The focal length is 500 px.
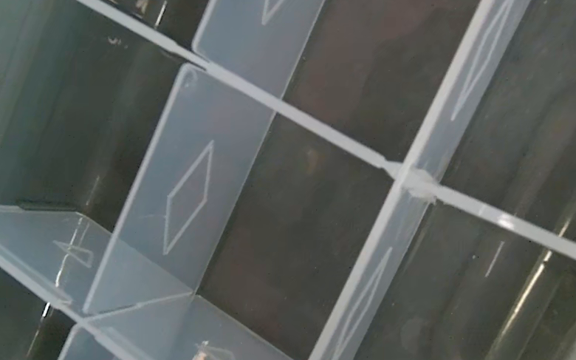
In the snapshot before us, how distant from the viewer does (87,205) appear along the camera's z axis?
0.703 ft

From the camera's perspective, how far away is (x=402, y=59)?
6.57 inches

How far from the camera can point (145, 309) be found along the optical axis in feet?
0.529

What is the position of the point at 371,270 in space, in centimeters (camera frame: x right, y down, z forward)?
(2.1, 2.1, 12.0)

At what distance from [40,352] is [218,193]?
0.114 meters

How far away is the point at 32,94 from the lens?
17.8 centimetres

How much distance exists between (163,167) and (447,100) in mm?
78

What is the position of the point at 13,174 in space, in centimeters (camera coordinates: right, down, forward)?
(-9.1, 0.0, 18.5)

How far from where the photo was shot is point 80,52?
0.186 meters

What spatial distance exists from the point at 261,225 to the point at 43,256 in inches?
2.73

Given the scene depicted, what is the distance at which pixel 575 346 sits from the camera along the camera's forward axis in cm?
13.6

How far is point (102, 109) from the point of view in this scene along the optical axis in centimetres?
20.5

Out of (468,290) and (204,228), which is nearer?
(468,290)

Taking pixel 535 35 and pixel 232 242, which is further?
pixel 232 242

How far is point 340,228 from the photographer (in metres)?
0.171

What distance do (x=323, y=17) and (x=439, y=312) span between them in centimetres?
10.3

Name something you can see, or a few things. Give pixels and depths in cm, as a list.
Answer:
- containers (314, 202): 17.6 cm
